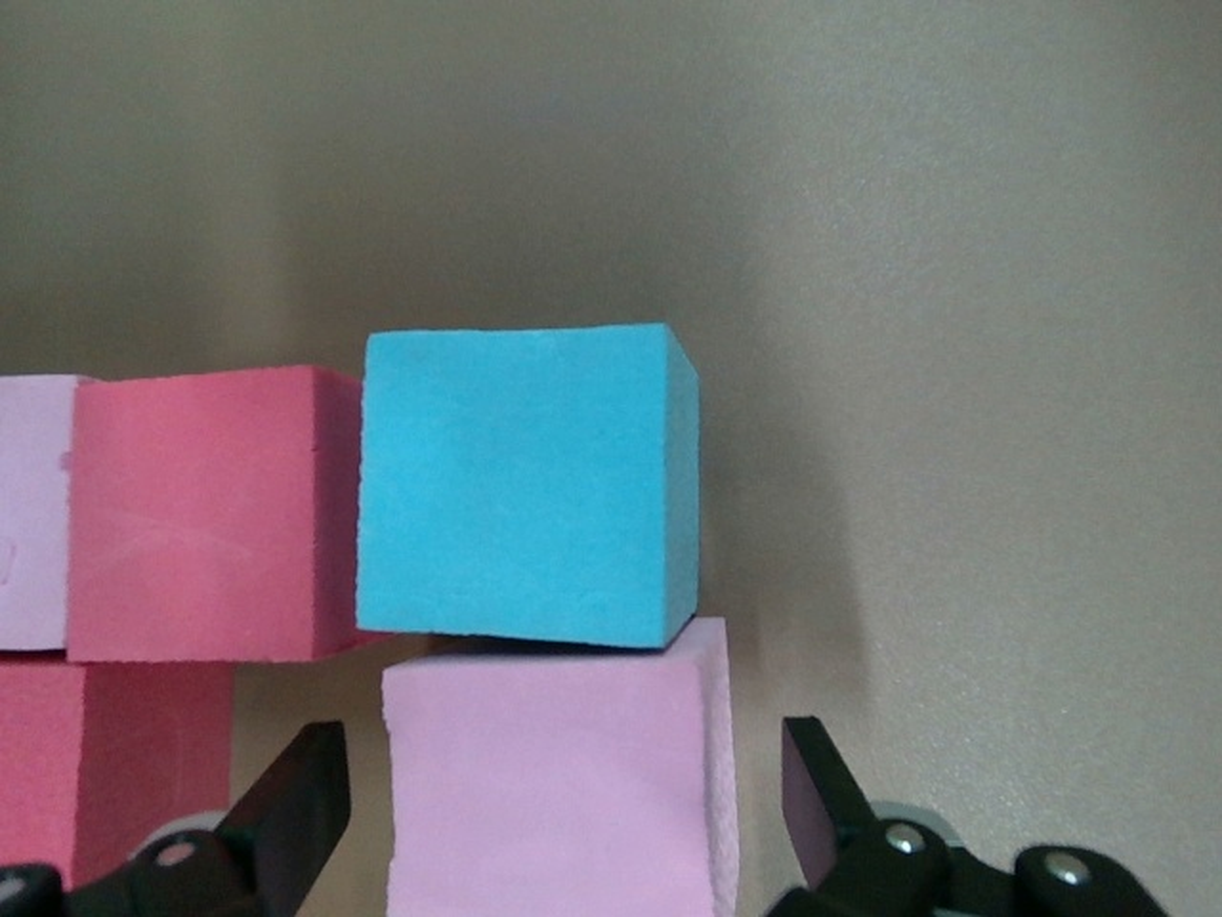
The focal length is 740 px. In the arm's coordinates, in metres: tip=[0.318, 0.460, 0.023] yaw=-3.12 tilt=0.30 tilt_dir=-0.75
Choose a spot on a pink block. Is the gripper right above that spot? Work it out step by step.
Pink block: pixel (214, 482)
Where the gripper would land: (566, 730)
Gap right in the picture ≈ -0.064 m
Gap up in the picture ≈ 0.054 m
Picture right, in the arm's axes = (cos(yaw), sin(yaw)) = (cos(-3.12), sin(-3.12)) = (-1.000, -0.022)
Picture up, in the arm's axes = (-sin(yaw), cos(yaw)) = (0.022, -1.000)
Move = gap right · picture right + gap up · picture up = -0.064 · (-1.000, -0.022) + 0.054 · (0.022, -1.000) = (0.065, -0.053) m
Target = tip + move = (0.318, 0.460) + (0.065, -0.053) = (0.383, 0.407) m
Length of the move = √(0.065² + (-0.053)²) = 0.084 m
Lined up (within 0.02 m)? 0.084 ≥ 0.02, so no
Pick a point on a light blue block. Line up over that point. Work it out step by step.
Light blue block: pixel (531, 457)
Where the gripper would land: (566, 730)
Gap right in the picture ≈ 0.003 m
Gap up in the picture ≈ 0.058 m
Picture right, in the arm's axes = (cos(yaw), sin(yaw)) = (cos(-3.12), sin(-3.12)) = (-1.000, -0.022)
Picture up, in the arm's axes = (-sin(yaw), cos(yaw)) = (0.022, -1.000)
Move = gap right · picture right + gap up · picture up = 0.003 · (-1.000, -0.022) + 0.058 · (0.022, -1.000) = (-0.002, -0.058) m
Target = tip + move = (0.318, 0.460) + (-0.002, -0.058) = (0.316, 0.402) m
Length of the move = √((-0.002)² + (-0.058)²) = 0.058 m
Already lined up (within 0.02 m)? 0.058 ≥ 0.02, so no
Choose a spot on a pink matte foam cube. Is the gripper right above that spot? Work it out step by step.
Pink matte foam cube: pixel (35, 402)
Where the gripper would land: (566, 730)
Gap right in the picture ≈ -0.110 m
Gap up in the picture ≈ 0.073 m
Picture right, in the arm's axes = (cos(yaw), sin(yaw)) = (cos(-3.12), sin(-3.12)) = (-1.000, -0.022)
Picture up, in the arm's axes = (-sin(yaw), cos(yaw)) = (0.022, -1.000)
Move = gap right · picture right + gap up · picture up = -0.110 · (-1.000, -0.022) + 0.073 · (0.022, -1.000) = (0.112, -0.071) m
Target = tip + move = (0.318, 0.460) + (0.112, -0.071) = (0.430, 0.389) m
Length of the move = √(0.112² + (-0.071)²) = 0.133 m
Lined up (within 0.02 m)? 0.133 ≥ 0.02, so no
